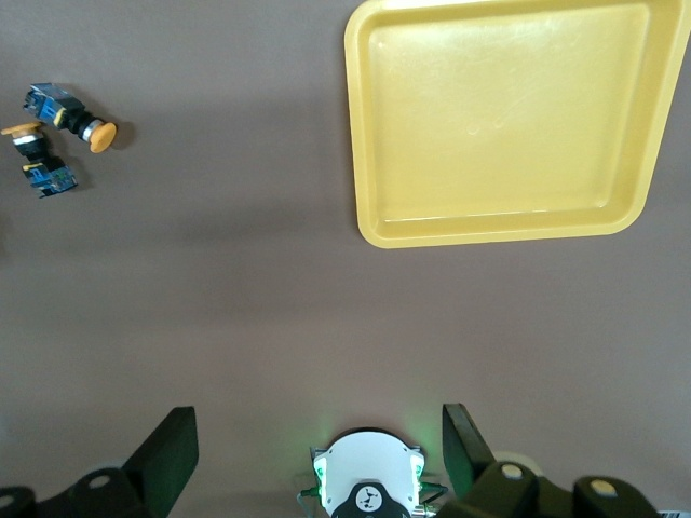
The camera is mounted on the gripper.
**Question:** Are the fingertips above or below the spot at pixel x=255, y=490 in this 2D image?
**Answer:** Above.

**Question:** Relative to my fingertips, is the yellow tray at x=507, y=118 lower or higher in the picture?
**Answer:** Higher.

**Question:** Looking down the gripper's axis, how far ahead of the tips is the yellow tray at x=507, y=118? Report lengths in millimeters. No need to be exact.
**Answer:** 318 mm.

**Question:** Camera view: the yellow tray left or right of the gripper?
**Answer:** Right.

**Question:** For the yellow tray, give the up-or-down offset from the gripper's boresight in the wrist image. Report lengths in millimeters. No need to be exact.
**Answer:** Up 182 mm.

